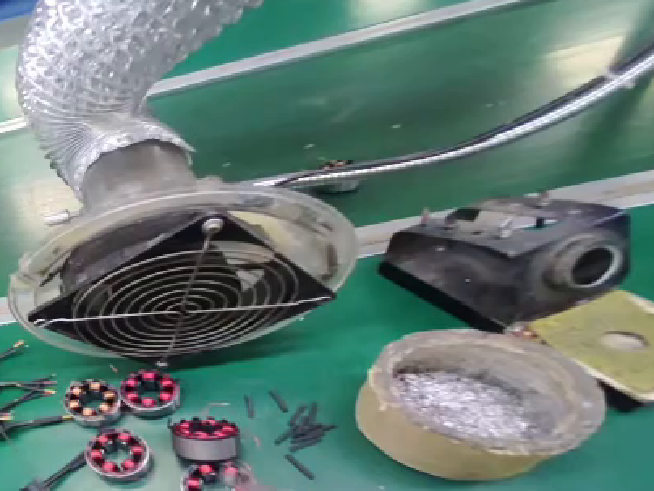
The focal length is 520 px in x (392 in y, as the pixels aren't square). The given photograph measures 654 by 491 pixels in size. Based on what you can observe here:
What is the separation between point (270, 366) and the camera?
349 mm

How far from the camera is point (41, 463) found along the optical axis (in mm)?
254

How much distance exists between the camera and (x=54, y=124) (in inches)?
12.96

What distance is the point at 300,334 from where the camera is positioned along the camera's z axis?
0.375m

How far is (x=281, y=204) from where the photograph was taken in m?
0.249

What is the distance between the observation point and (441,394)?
34.2 cm

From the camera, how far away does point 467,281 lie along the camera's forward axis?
1.420 feet

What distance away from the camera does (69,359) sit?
32.4cm

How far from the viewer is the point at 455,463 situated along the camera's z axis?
0.943 feet
